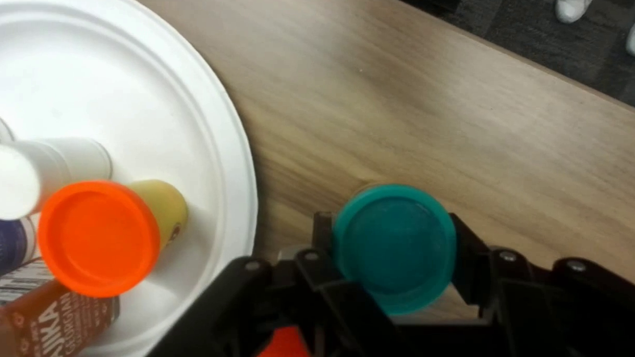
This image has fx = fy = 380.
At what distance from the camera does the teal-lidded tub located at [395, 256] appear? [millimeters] 149mm
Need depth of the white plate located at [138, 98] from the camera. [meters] 0.205m
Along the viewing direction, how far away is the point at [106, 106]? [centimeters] 20.7cm
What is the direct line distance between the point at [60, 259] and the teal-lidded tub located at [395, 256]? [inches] 5.6in
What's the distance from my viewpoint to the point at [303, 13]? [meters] 0.196m
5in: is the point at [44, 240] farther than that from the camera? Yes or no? yes
